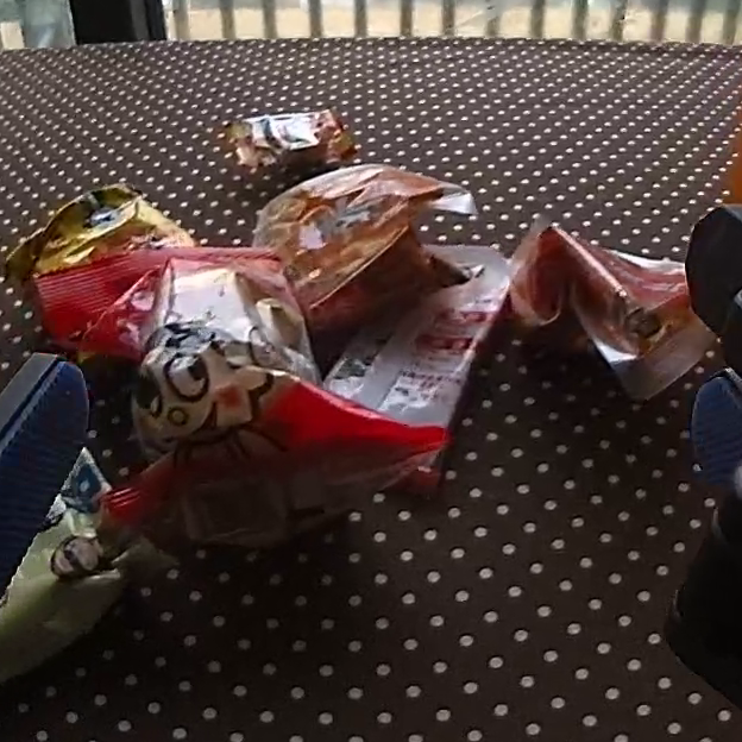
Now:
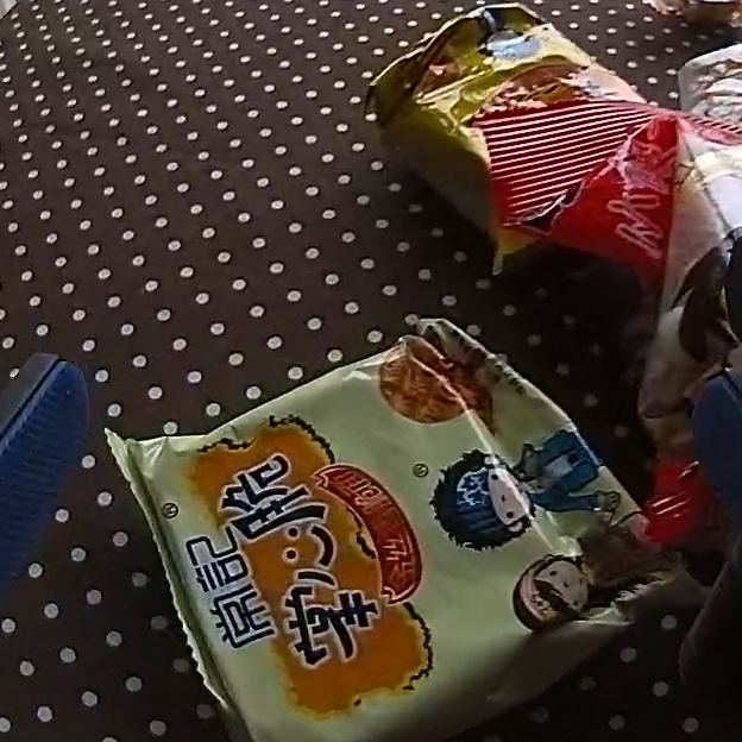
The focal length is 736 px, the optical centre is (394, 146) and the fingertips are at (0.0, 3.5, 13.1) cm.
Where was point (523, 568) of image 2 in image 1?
[57, 543]
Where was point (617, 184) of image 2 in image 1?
[126, 309]
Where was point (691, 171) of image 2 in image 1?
[161, 294]
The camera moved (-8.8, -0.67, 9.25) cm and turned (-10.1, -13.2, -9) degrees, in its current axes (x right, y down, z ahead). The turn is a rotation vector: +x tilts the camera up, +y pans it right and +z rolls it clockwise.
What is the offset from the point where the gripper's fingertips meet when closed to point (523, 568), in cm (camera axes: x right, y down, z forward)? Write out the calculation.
In image 1: (57, 543)
Lens distortion: too large to triangulate
Depth ≈ 11.1 cm
Right of the camera ≈ 2.2 cm
Down from the camera ≈ 7.3 cm
Offset = (right, down, depth) − fingertips = (2.2, 7.3, 11.1) − (0.0, 3.5, 13.1) = (2.2, 3.8, -2.0) cm
Would the fingertips close on that exact spot? no
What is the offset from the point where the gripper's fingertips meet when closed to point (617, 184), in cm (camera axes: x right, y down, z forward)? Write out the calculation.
In image 1: (126, 309)
Lens distortion: too large to triangulate
Depth ≈ 15.9 cm
Right of the camera ≈ 5.0 cm
Down from the camera ≈ 0.8 cm
Offset = (right, down, depth) − fingertips = (5.0, 0.8, 15.9) − (0.0, 3.5, 13.1) = (5.0, -2.7, 2.8) cm
Would the fingertips close on that exact spot? no
